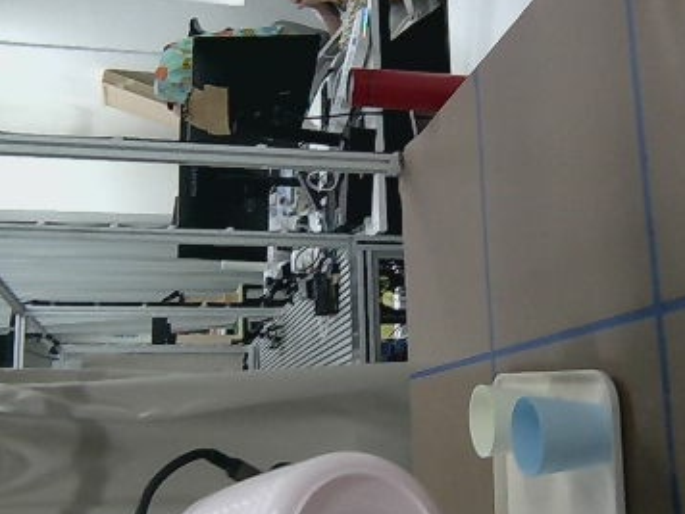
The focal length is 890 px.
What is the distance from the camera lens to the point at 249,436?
2019 mm

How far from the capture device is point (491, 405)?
3.000ft

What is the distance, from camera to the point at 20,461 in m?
1.948

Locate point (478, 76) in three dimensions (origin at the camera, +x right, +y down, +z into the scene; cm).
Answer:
(18.8, -25.1, 123.2)

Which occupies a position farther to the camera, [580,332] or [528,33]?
[528,33]

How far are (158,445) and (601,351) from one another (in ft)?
4.415

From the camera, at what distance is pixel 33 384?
1965 millimetres

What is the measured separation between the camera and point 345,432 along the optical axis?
2.048 metres

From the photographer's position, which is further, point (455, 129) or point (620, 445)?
point (455, 129)

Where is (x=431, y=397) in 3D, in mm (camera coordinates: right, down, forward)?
(141, 221, 1394)

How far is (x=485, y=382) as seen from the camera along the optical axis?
1171mm

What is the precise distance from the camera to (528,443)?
2.778 feet

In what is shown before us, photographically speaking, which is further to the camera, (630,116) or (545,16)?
(545,16)

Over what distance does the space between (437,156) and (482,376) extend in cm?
38.6

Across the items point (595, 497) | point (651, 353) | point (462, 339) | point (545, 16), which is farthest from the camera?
point (462, 339)

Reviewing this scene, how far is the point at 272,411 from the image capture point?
2.029 m

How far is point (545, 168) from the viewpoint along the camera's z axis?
3.286ft

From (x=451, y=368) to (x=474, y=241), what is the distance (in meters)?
0.209

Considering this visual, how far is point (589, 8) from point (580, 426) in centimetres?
42.1

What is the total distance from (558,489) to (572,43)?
0.476m

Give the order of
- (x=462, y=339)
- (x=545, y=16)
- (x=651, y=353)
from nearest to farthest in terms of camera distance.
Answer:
(x=651, y=353) < (x=545, y=16) < (x=462, y=339)

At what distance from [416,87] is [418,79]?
1.6cm

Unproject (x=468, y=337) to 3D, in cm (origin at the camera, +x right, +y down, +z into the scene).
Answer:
(17.7, 11.4, 124.3)
